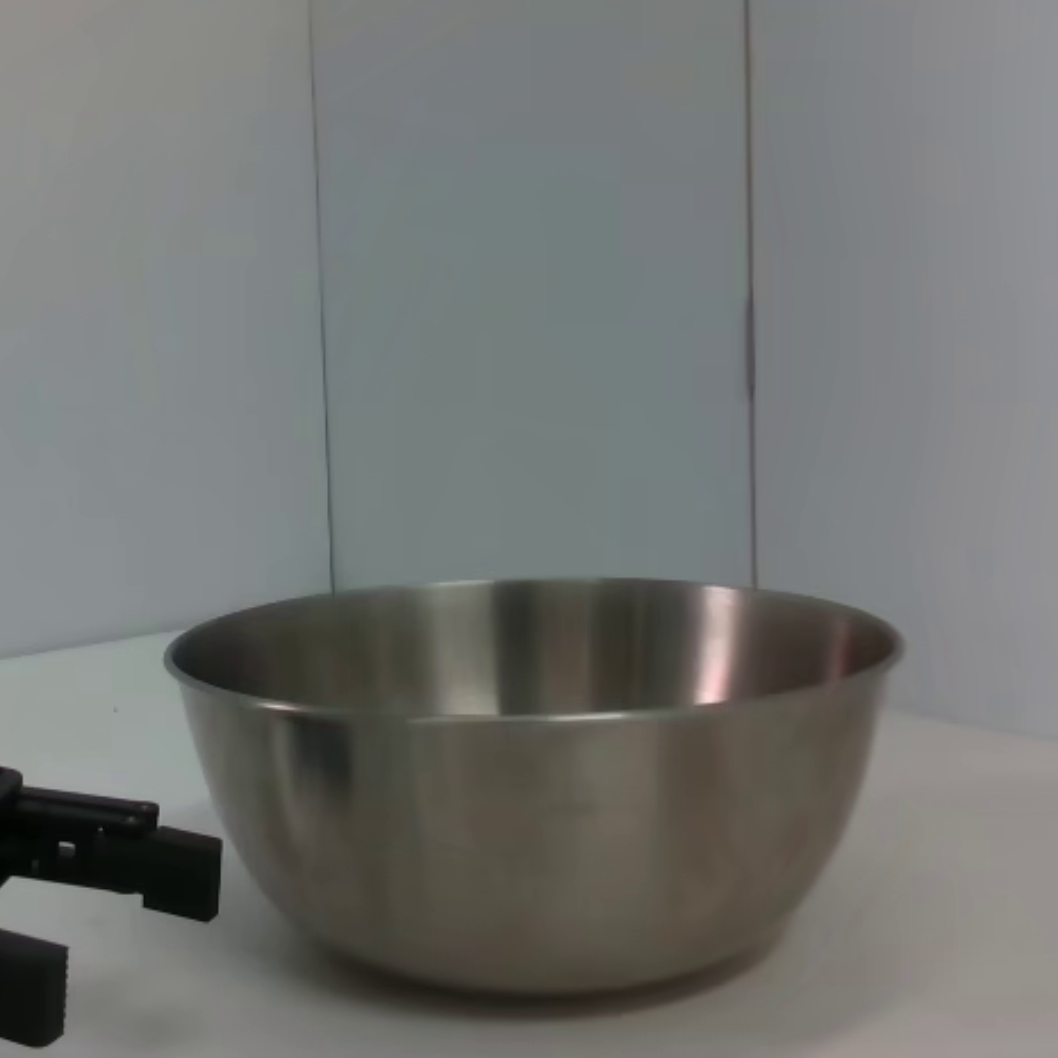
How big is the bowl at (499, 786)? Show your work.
Actual size: about 17.6 cm
Edges: (210, 787), (858, 787)
Apparent size = 858 - 210 = 648 px
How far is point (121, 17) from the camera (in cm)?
89.5
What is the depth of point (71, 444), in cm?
89.8
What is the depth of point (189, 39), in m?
0.925
